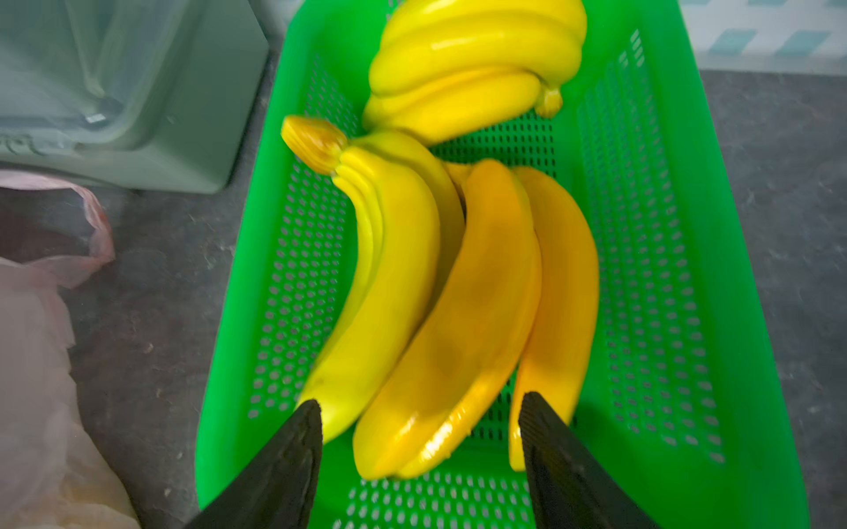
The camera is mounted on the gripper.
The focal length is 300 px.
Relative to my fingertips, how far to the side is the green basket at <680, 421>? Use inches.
I'd say 5.4 inches right.
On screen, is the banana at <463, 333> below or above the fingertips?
The banana at <463, 333> appears above the fingertips in the 2D image.
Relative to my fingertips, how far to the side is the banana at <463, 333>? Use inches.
I'd say 0.9 inches right.
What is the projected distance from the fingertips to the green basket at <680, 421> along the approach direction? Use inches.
About 1.6 inches.
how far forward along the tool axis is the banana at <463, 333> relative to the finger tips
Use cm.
About 5.4 centimeters, forward only.
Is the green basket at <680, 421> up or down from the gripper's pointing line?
Move the gripper down.
